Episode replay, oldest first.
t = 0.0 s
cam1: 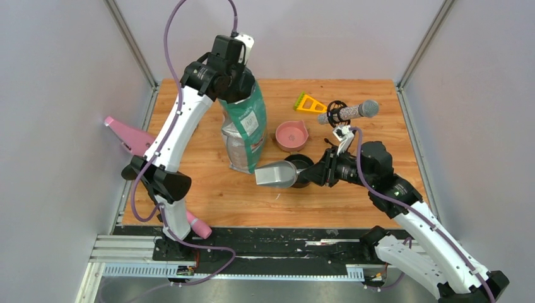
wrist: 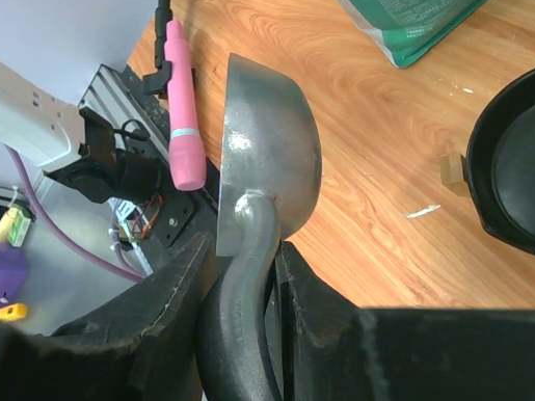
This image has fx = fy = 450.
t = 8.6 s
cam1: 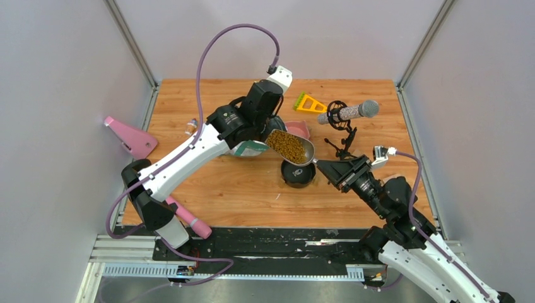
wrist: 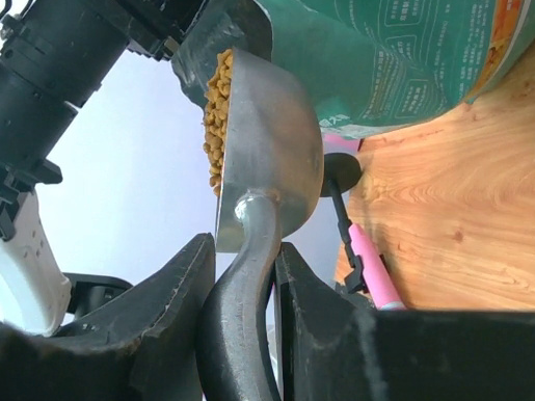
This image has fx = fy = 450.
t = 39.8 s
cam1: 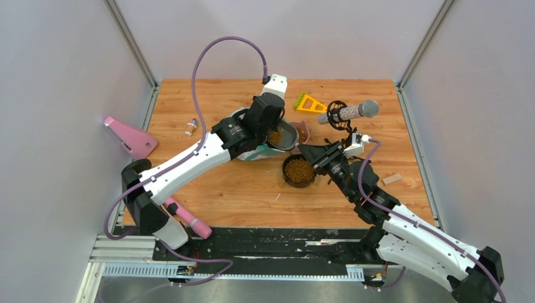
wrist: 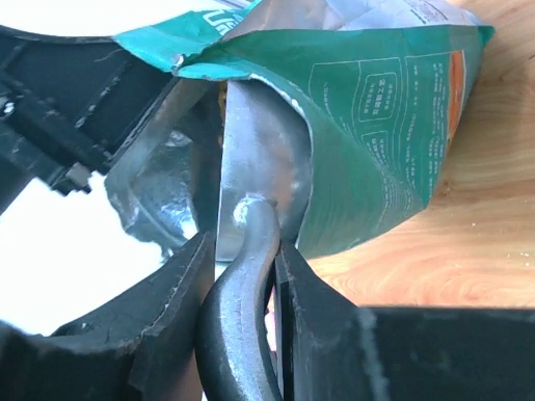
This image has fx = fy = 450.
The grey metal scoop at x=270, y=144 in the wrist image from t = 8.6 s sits 161 mm from the camera.
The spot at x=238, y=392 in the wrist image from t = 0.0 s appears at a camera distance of 91 mm.
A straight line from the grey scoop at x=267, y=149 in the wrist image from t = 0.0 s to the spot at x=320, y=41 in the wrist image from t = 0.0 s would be 353 mm long.
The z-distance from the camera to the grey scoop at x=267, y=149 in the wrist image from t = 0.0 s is 161 mm.
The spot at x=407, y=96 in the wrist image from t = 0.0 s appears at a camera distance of 395 mm.
